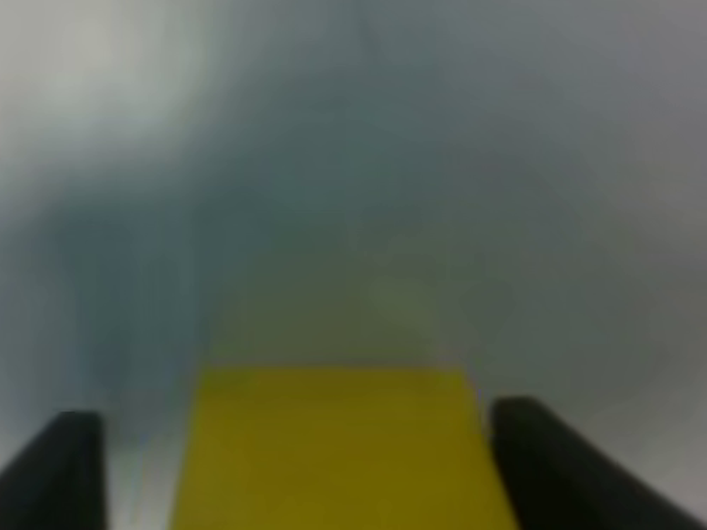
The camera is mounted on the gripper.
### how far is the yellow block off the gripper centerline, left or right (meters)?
Right 0.006 metres

